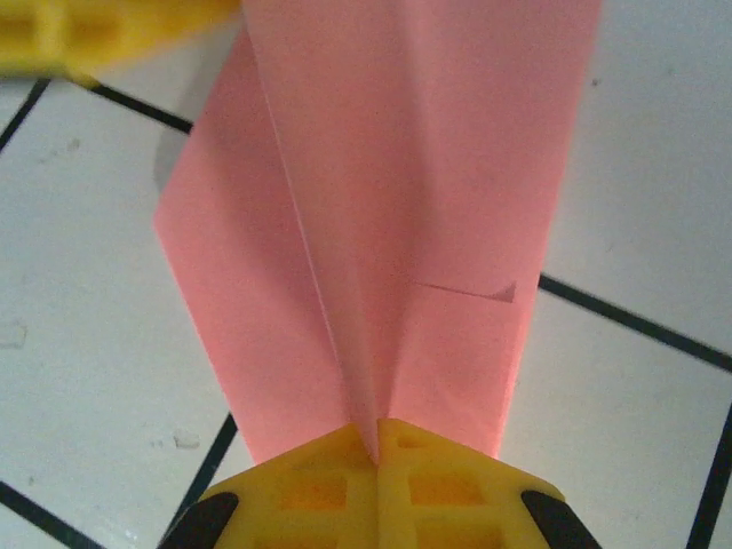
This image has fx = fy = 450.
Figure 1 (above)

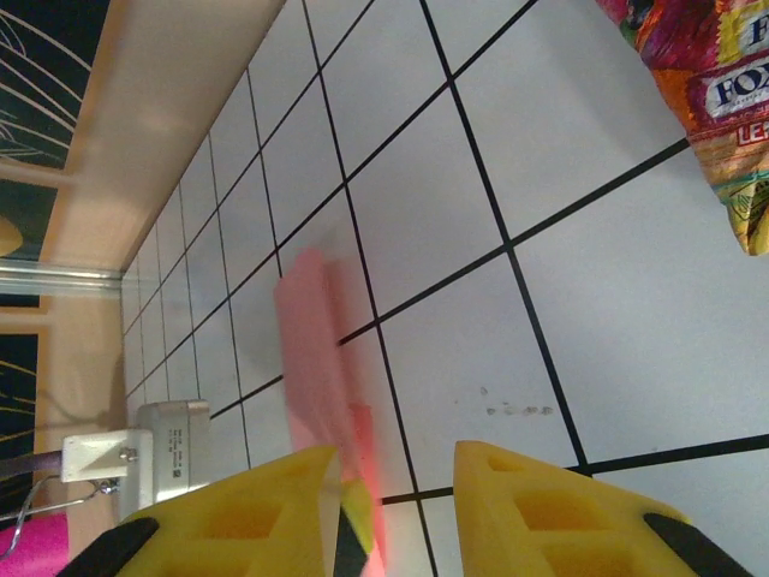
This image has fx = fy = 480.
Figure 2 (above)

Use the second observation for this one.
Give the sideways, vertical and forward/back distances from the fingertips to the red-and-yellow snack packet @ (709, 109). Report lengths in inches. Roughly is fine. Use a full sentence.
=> The end effector reaches the red-and-yellow snack packet @ (709, 109) with its fingertips after moving 4 in right, 2 in up and 3 in forward.
